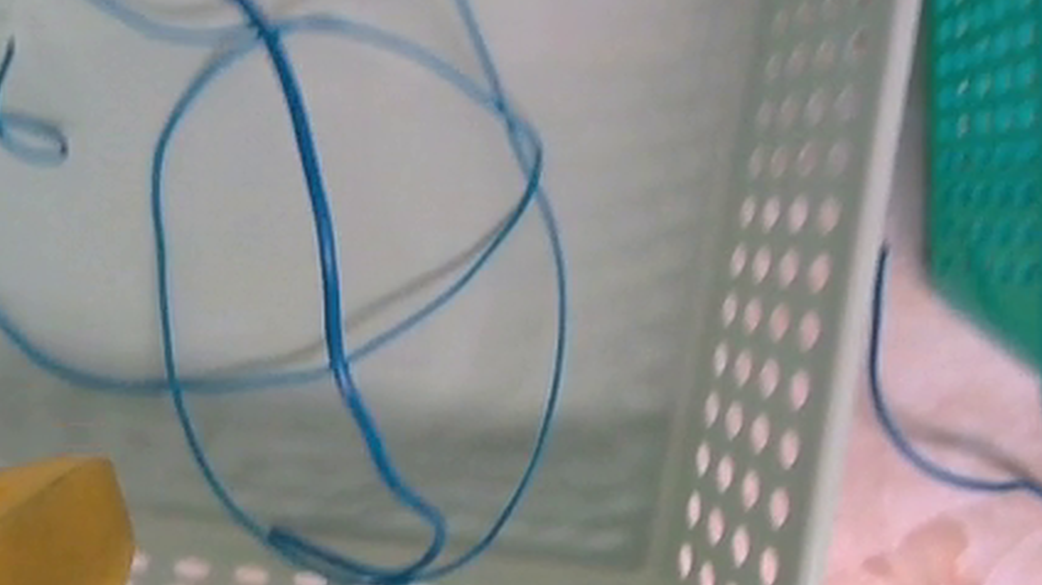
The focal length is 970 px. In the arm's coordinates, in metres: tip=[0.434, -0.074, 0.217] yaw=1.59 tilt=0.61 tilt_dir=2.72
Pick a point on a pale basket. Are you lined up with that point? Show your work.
Pale basket: at (814, 180)
Spot straight below the gripper: (411, 336)
Gap right in the image ≈ 0.098 m
Gap up in the image ≈ 0.044 m
Image right, in the arm's axes = (cos(yaw), sin(yaw)) = (cos(1.59), sin(1.59)) = (-0.019, 1.000)
Image up, in the arm's axes = (-sin(yaw), cos(yaw)) = (-1.000, -0.019)
Move = gap right × image right + gap up × image up = 0.098 × (-0.019, 1.000) + 0.044 × (-1.000, -0.019) = (-0.046, 0.097) m
New position = tip + move = (0.434, -0.074) + (-0.046, 0.097) = (0.388, 0.023) m
Distance to move = √((-0.046)² + 0.097²) = 0.107 m
Lined up (within 0.02 m)? 0.107 ≥ 0.02, so no
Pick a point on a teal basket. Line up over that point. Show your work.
Teal basket: at (1011, 129)
Spot straight below the gripper: (411, 336)
Gap right in the image ≈ 0.150 m
Gap up in the image ≈ 0.059 m
Image right, in the arm's axes = (cos(yaw), sin(yaw)) = (cos(1.59), sin(1.59)) = (-0.019, 1.000)
Image up, in the arm's axes = (-sin(yaw), cos(yaw)) = (-1.000, -0.019)
Move = gap right × image right + gap up × image up = 0.150 × (-0.019, 1.000) + 0.059 × (-1.000, -0.019) = (-0.062, 0.149) m
New position = tip + move = (0.434, -0.074) + (-0.062, 0.149) = (0.372, 0.075) m
Distance to move = √((-0.062)² + 0.149²) = 0.161 m
Already lined up (within 0.02 m)? 0.161 ≥ 0.02, so no
